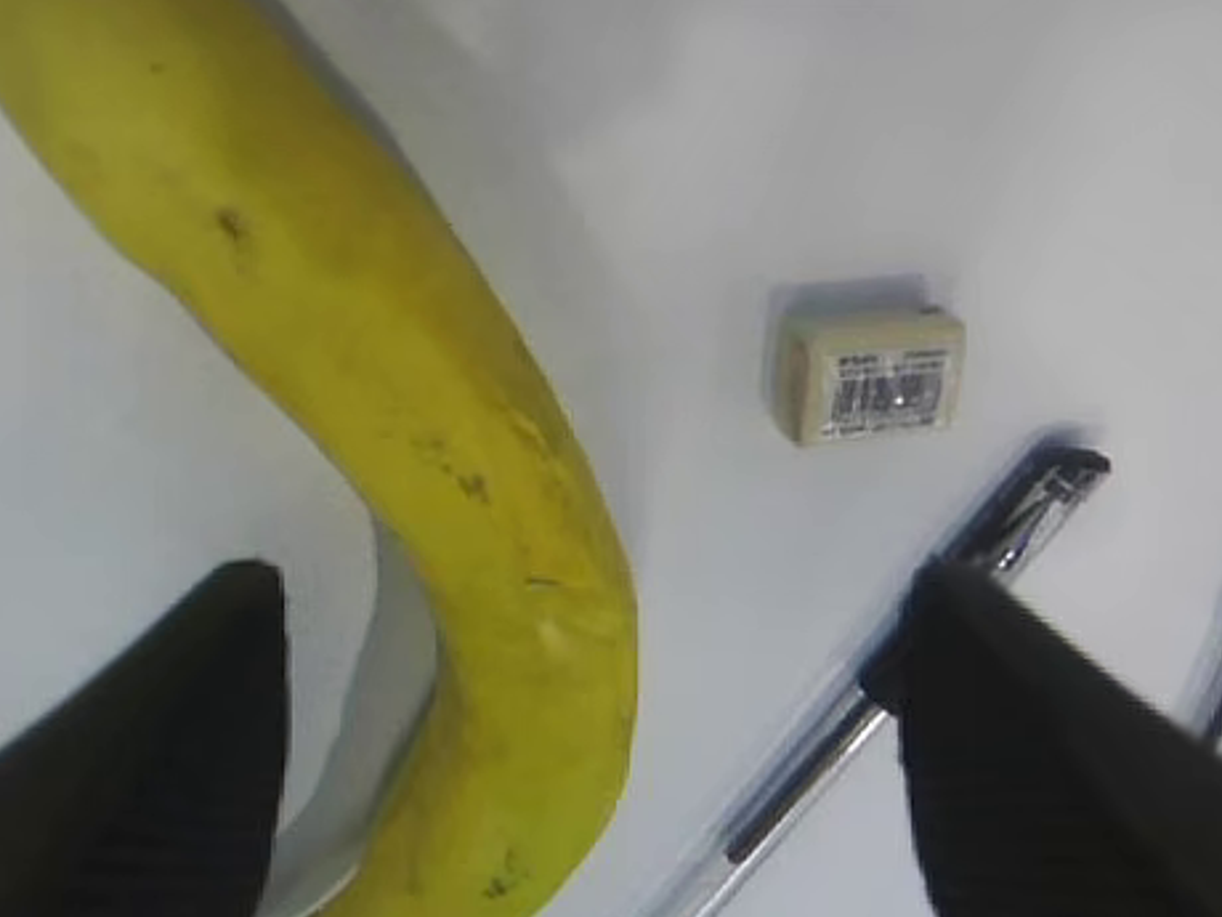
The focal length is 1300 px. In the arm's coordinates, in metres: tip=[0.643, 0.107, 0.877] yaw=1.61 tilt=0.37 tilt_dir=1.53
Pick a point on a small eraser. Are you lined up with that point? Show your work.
Small eraser: at (854, 373)
Going straight down, the gripper lands at: (439, 391)
Offset right in the picture ≈ 0.079 m
Offset up in the picture ≈ -0.021 m
Picture right, in the arm's axes = (cos(yaw), sin(yaw)) = (cos(1.61), sin(1.61)) = (-0.039, 0.999)
Picture up, in the arm's axes = (-sin(yaw), cos(yaw)) = (-0.999, -0.039)
Move = offset right × picture right + offset up × picture up = 0.079 × (-0.039, 0.999) + (-0.021) × (-0.999, -0.039) = (0.018, 0.080) m
Target = tip + move = (0.643, 0.107) + (0.018, 0.080) = (0.661, 0.187) m
Distance to move = √(0.018² + 0.080²) = 0.082 m
Lined up (within 0.02 m)? 0.082 ≥ 0.02, so no
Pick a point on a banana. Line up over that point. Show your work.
Banana: at (192, 134)
Going straight down, the gripper lands at: (439, 391)
Offset right in the picture ≈ -0.028 m
Offset up in the picture ≈ 0.035 m
Picture right, in the arm's axes = (cos(yaw), sin(yaw)) = (cos(1.61), sin(1.61)) = (-0.039, 0.999)
Picture up, in the arm's axes = (-sin(yaw), cos(yaw)) = (-0.999, -0.039)
Move = offset right × picture right + offset up × picture up = -0.028 × (-0.039, 0.999) + 0.035 × (-0.999, -0.039) = (-0.034, -0.029) m
Target = tip + move = (0.643, 0.107) + (-0.034, -0.029) = (0.609, 0.078) m
Distance to move = √((-0.034)² + (-0.029)²) = 0.045 m
Already lined up (within 0.02 m)? 0.045 ≥ 0.02, so no
